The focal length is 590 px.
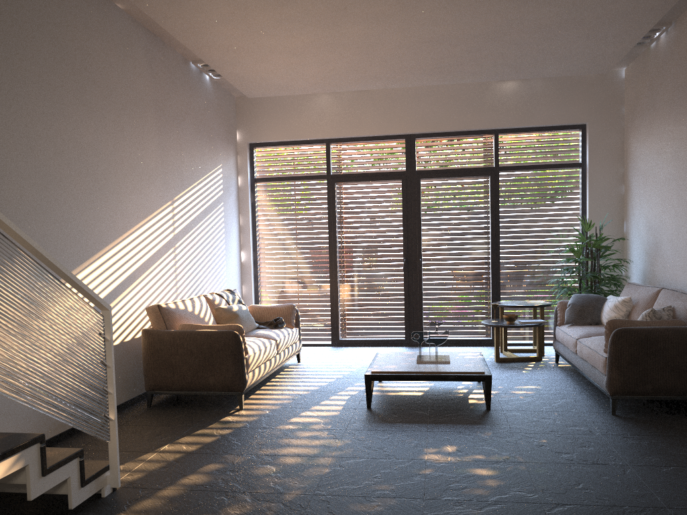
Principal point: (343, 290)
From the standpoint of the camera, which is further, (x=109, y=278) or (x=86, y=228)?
(x=109, y=278)

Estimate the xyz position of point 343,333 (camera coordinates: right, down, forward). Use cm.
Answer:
(0, 62, 848)

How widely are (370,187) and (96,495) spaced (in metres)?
5.87

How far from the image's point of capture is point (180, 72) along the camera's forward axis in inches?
257

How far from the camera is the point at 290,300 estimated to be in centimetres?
857

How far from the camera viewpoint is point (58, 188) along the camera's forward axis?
4.37 meters

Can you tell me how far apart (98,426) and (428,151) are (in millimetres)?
6142

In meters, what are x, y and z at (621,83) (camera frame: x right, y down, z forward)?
(3.53, -2.63, 7.54)

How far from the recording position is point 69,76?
452 cm

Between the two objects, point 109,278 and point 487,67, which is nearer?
point 109,278

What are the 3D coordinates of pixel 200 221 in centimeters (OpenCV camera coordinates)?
(-168, -81, 701)

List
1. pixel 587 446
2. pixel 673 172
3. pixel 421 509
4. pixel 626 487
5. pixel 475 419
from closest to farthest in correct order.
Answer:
1. pixel 421 509
2. pixel 626 487
3. pixel 587 446
4. pixel 475 419
5. pixel 673 172

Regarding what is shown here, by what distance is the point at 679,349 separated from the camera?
448 cm

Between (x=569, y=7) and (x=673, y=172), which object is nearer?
(x=569, y=7)

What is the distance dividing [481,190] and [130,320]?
194 inches

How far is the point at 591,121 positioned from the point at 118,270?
19.8 ft

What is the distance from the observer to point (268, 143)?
8.39 meters

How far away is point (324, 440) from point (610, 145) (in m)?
5.74

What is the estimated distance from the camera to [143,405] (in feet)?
17.5

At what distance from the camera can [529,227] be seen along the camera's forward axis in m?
8.00

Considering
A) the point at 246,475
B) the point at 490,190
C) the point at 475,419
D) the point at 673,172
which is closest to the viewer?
the point at 246,475

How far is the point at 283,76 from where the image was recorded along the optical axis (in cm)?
703

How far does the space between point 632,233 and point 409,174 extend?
9.57 ft
